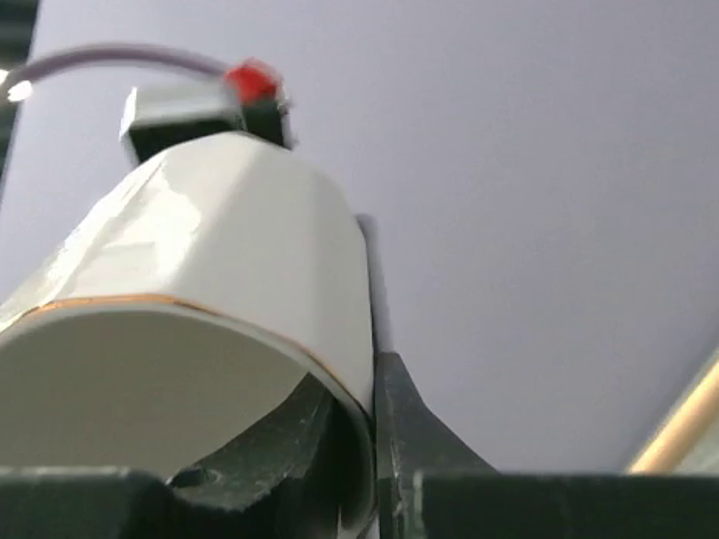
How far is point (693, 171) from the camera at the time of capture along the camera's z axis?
661 millimetres

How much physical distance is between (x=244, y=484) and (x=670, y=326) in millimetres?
760

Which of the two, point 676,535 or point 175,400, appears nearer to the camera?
point 676,535

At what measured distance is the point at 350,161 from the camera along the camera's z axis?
0.71 metres

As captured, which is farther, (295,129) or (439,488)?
(295,129)

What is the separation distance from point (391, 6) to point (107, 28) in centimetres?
32.3

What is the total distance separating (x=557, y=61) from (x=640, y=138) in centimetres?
12.6

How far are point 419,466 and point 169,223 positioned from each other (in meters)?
0.07

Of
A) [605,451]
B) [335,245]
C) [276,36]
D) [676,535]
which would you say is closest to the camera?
[676,535]

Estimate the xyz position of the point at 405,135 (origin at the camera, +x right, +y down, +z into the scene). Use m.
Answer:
(0.052, -0.152, 0.694)

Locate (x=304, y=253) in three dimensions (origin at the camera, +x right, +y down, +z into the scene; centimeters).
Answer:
(-1.2, -0.4, 13.5)

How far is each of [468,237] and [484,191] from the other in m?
0.06

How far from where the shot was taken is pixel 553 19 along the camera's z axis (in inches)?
24.93

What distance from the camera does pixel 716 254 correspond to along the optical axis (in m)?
0.69

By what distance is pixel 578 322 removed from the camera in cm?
73.8

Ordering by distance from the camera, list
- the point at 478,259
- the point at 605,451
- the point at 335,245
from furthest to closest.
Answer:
1. the point at 605,451
2. the point at 478,259
3. the point at 335,245

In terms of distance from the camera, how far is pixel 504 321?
751mm

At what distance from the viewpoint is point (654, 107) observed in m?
0.65

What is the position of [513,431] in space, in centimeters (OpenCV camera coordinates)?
(20.7, 21.7, 80.1)

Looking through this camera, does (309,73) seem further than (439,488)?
Yes

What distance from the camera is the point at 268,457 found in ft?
0.27

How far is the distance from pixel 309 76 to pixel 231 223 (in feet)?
1.96

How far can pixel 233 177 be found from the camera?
14.7cm
